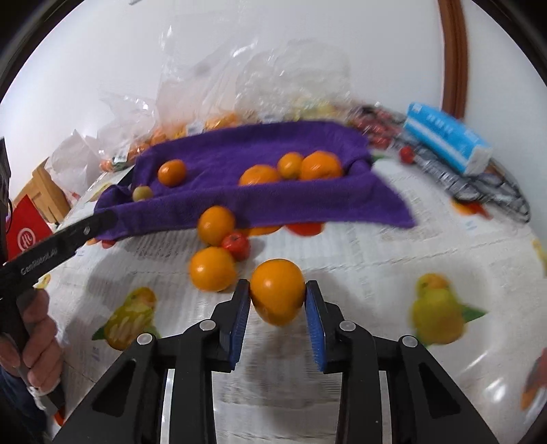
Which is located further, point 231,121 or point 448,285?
point 231,121

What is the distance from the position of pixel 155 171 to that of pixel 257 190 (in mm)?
233

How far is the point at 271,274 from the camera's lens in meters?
0.110

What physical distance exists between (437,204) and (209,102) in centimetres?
41.0

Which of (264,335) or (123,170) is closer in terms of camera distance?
(264,335)

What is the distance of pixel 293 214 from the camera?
187mm

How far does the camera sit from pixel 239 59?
0.820ft

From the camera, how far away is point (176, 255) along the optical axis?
18.2 centimetres

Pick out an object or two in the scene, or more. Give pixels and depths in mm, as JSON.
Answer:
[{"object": "small red fruit", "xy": [235, 245], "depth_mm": 160}, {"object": "purple towel", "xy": [239, 161], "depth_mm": 294}, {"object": "fruit-print tablecloth", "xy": [376, 259], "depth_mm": 156}, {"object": "mandarin", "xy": [277, 295], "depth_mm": 105}]

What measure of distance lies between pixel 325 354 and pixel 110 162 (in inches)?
21.14

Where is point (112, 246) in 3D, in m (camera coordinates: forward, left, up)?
(0.201, 0.203, -0.017)

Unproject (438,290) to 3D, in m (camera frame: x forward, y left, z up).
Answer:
(0.125, -0.126, -0.046)

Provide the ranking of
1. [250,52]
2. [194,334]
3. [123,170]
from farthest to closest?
[123,170] → [250,52] → [194,334]

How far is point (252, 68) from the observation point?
271 millimetres

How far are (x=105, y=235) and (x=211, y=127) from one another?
287 mm

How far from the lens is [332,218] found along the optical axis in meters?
0.188

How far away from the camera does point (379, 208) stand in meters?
0.180

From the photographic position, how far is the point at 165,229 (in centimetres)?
20.4
